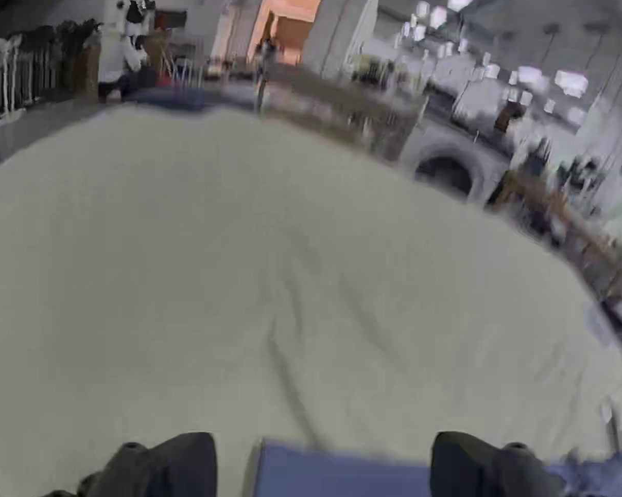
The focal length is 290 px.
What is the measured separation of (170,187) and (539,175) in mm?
2465

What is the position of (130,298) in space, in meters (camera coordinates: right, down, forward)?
(-0.205, 0.048, 0.289)

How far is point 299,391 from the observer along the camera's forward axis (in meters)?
0.274

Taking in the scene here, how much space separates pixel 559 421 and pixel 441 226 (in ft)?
1.832

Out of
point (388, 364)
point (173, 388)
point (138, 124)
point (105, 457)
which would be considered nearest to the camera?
point (105, 457)

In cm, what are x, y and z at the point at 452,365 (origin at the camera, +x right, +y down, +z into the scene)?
(20.9, 16.5, 37.1)

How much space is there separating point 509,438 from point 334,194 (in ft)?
1.896

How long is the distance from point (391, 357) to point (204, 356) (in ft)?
0.753

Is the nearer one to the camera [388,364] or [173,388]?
[173,388]

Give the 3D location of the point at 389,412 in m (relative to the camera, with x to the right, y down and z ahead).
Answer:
(0.089, 0.182, 0.286)

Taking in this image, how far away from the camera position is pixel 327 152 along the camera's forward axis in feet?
2.942

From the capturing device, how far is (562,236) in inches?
137.24

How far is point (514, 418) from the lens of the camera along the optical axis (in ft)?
1.057

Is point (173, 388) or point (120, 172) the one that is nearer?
point (173, 388)

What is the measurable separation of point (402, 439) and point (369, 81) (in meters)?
2.964

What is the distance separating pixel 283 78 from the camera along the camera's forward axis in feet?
4.794

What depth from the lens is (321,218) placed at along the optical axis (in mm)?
553

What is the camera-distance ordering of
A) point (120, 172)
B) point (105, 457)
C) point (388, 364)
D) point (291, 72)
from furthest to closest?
1. point (291, 72)
2. point (120, 172)
3. point (388, 364)
4. point (105, 457)

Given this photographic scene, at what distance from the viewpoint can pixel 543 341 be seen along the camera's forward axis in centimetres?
50.5

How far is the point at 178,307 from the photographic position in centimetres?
30.4

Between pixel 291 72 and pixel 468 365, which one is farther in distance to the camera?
pixel 291 72

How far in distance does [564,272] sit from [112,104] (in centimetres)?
423.4

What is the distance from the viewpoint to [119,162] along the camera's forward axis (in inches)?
19.49
